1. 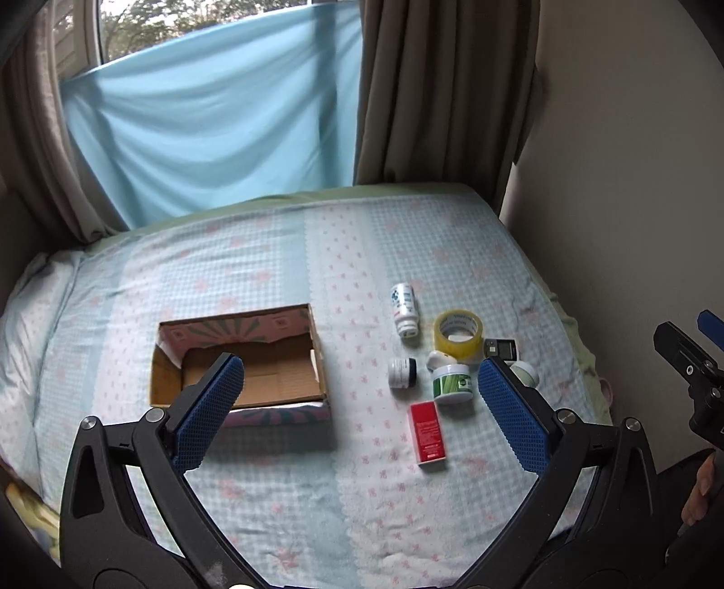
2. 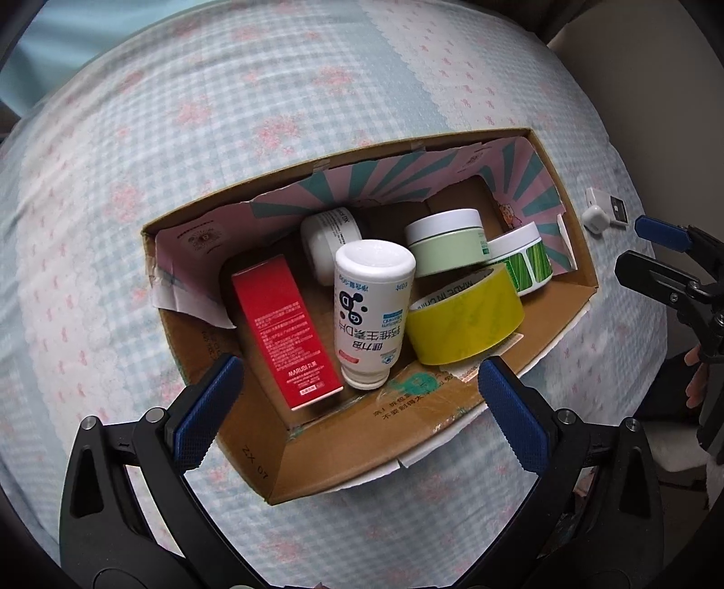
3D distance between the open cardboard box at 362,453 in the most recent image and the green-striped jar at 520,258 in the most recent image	197 mm
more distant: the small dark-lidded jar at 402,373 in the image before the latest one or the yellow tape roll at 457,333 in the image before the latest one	The yellow tape roll
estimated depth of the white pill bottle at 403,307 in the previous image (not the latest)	540 mm
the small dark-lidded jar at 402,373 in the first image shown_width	49 mm
